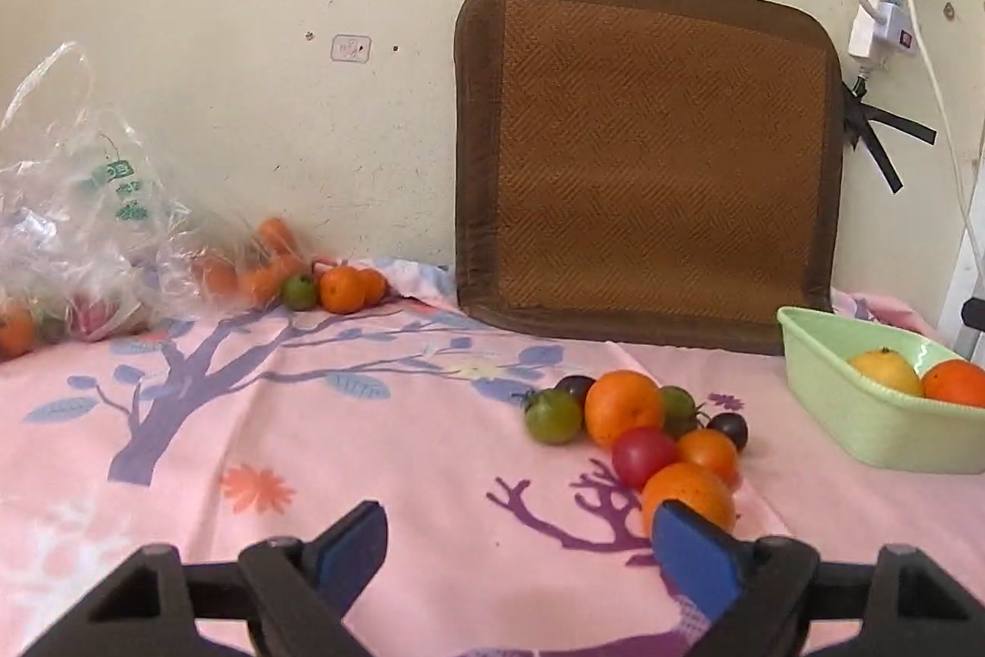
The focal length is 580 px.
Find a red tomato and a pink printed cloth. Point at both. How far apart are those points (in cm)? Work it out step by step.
Red tomato: at (644, 450), depth ~ 24.5 cm
Pink printed cloth: at (208, 437), depth ~ 23.5 cm
Offset across the image ~ 19.8 cm
Depth offset = 24.5 - 23.5 = 1.0 cm
Total distance = sqrt(offset across the image**2 + depth offset**2) = sqrt(19.8**2 + 1.0**2) = 19.8 cm
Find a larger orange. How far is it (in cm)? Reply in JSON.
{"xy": [956, 380], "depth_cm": 29.2}
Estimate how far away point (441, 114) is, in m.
0.452
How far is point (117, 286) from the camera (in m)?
0.317
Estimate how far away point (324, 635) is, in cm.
6.9
